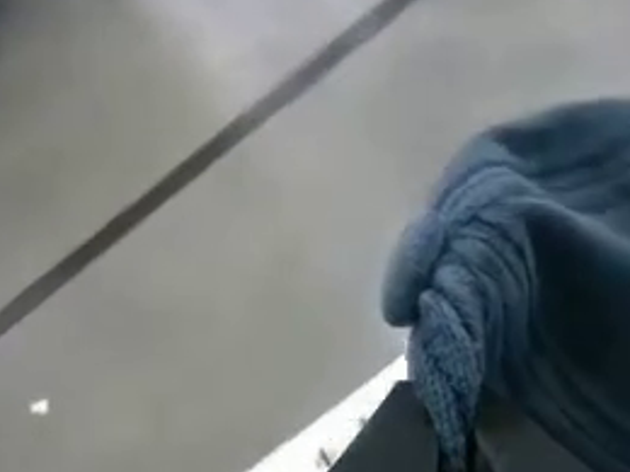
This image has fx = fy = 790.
- Next, the distance between the surface at [401, 163] and the surface at [204, 127].
- 0.54 m
- What's the z-distance of the surface at [401, 163] from the camera?
- 1.63 m
- Not the pixel distance, the real one: how far is the surface at [216, 194] from the surface at [597, 223]?
- 1.67 m
- Measure how far the surface at [253, 165] and the surface at [464, 441] are from each other.
- 1.72 m
- Does the surface at [192, 410] sit beyond the 1 m mark from the camera?
- yes
- The surface at [216, 194] and the surface at [464, 441]: which is further from the camera?
- the surface at [216, 194]
- Depth to the surface at [253, 165], please.
- 1.79 m
